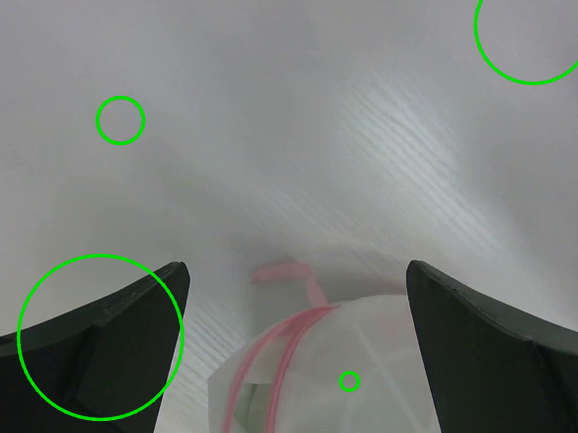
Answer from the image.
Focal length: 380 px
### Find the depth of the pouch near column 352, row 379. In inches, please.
The pouch near column 352, row 379 sits about 7.5 inches away.

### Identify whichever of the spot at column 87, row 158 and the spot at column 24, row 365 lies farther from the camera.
The more distant is the spot at column 87, row 158.

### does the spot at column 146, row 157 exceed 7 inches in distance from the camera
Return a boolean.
True

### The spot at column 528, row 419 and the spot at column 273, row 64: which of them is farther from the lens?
Farther: the spot at column 273, row 64

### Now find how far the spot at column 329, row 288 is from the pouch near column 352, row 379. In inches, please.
2.9 inches

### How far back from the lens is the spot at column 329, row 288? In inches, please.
The camera is 10.1 inches from the spot at column 329, row 288.

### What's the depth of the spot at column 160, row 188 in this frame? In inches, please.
9.5 inches from the camera.

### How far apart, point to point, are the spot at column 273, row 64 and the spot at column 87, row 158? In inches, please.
About 5.0 inches apart.

